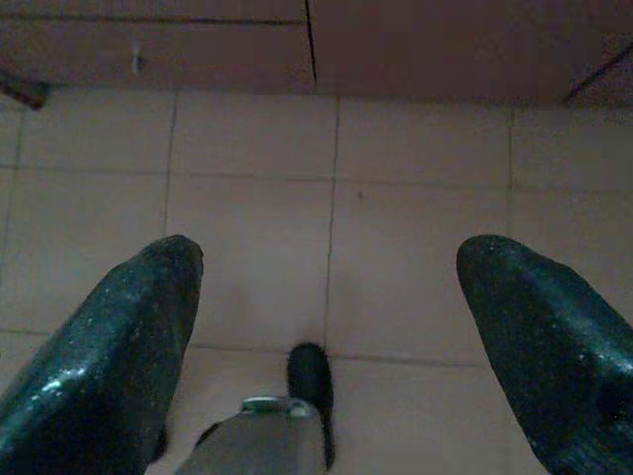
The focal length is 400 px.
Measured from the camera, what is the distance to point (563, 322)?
63 millimetres

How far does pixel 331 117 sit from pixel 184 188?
29.2 centimetres

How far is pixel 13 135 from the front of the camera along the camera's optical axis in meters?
0.707

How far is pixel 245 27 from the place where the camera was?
50.6 centimetres

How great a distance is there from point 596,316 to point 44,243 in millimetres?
808

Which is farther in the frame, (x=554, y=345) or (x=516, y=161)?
(x=516, y=161)

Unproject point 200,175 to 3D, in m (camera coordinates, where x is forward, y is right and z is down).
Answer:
(0.703, -0.205, -0.100)

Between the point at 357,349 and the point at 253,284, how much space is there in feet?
0.679

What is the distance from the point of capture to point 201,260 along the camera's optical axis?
0.101 m

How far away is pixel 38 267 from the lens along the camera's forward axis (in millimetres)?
679

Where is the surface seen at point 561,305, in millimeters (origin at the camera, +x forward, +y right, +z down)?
(65, 40, 12)

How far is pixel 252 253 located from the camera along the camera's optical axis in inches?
27.04

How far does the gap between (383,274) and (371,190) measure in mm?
149

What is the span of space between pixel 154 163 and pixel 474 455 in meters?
0.734

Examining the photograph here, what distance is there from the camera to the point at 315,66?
60.6 centimetres

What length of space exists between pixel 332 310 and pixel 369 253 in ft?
0.378

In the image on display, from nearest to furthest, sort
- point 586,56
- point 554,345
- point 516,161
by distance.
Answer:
point 554,345
point 586,56
point 516,161

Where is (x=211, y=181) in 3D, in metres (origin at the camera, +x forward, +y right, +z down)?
(0.702, -0.185, -0.090)

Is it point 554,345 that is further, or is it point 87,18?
point 87,18

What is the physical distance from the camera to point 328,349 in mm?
664

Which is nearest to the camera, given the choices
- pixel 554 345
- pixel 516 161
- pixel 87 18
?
pixel 554 345

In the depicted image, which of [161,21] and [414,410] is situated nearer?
[161,21]

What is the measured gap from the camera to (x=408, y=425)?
65.4 centimetres
